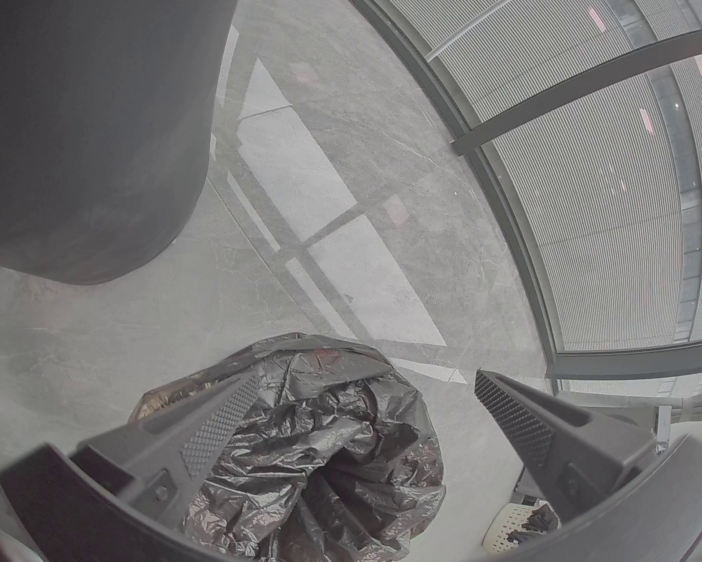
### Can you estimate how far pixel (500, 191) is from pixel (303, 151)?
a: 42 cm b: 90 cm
b

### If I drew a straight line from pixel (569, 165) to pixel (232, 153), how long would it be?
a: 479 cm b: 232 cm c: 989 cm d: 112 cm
d

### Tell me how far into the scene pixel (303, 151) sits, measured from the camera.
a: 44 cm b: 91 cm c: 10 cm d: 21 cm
a

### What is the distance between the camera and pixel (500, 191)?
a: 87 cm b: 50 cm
a

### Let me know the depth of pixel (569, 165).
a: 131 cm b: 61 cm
b

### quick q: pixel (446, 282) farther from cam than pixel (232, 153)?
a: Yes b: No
a

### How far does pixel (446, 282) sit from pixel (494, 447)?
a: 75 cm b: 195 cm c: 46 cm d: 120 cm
a

